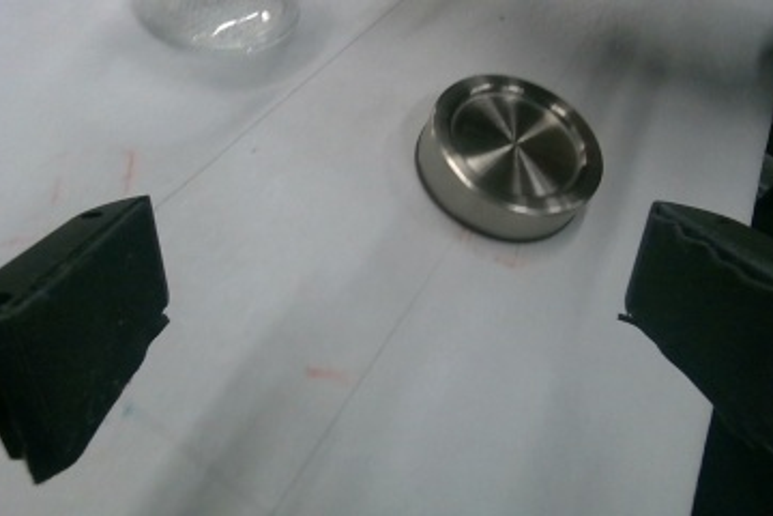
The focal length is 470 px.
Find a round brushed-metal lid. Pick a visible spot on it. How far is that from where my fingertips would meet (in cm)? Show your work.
Where the fingertips would meet: pixel (388, 238), depth ~ 10.8 cm
Round brushed-metal lid: pixel (509, 153), depth ~ 18.5 cm
Forward = object depth - fingertip depth = 18.5 - 10.8 = 7.7 cm
Right of the fingertips ~ 5.2 cm
Down from the fingertips ~ -3.7 cm
Straight-line distance = sqrt(forward**2 + right**2 + down**2) = sqrt(7.7**2 + 5.2**2 + (-3.7)**2) = 10.0 cm
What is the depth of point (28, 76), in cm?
18.2
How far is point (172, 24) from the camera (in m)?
0.209
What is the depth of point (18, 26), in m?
0.194
